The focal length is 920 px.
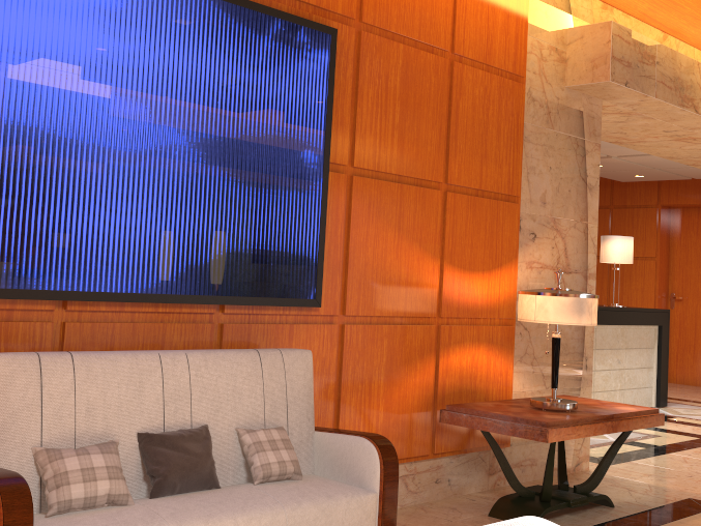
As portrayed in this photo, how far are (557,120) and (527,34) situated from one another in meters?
0.68

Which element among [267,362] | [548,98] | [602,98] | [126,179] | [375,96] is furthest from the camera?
[602,98]

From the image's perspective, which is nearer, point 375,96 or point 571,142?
point 375,96

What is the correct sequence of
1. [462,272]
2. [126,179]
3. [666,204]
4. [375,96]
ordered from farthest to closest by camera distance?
[666,204] > [462,272] > [375,96] > [126,179]

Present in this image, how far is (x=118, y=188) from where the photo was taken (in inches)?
153

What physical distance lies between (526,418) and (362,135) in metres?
1.74

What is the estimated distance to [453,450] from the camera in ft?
18.3

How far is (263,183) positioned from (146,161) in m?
0.65

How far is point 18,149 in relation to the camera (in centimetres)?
357

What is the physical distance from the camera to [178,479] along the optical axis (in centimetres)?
366

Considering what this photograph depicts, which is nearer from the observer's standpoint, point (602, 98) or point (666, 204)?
point (602, 98)

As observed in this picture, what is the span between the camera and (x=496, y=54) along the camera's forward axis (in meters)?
5.81

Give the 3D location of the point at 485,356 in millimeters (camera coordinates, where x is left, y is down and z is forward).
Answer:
(-844, 585, 5784)

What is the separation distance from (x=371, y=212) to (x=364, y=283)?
39 cm

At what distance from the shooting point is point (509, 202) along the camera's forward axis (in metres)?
5.98

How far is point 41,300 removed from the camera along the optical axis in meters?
3.72

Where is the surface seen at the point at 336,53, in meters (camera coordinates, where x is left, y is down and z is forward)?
(0.08, -1.09, 4.73)

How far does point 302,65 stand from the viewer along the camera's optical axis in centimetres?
459

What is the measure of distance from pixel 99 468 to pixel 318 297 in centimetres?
160

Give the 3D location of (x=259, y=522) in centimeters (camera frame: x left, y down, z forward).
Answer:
(35, 99, 359)

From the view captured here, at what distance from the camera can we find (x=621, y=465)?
23.0 ft

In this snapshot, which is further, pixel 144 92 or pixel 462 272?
pixel 462 272

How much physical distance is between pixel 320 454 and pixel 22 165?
6.10 feet
